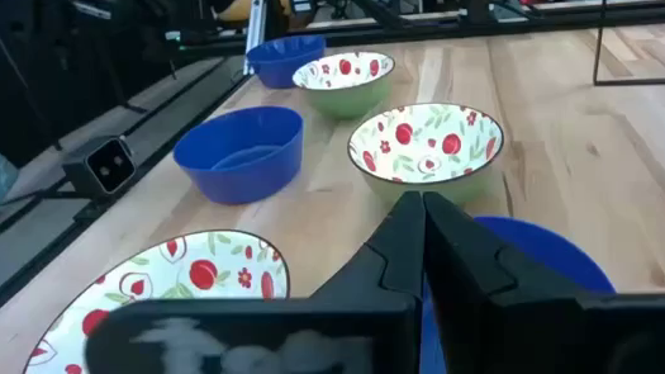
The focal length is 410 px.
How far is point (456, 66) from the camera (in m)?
0.596
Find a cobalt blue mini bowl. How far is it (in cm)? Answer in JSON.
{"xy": [238, 154], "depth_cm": 43.5}
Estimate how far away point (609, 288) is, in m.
0.196
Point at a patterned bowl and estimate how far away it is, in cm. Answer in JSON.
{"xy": [424, 147], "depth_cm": 38.2}
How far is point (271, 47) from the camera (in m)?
0.622
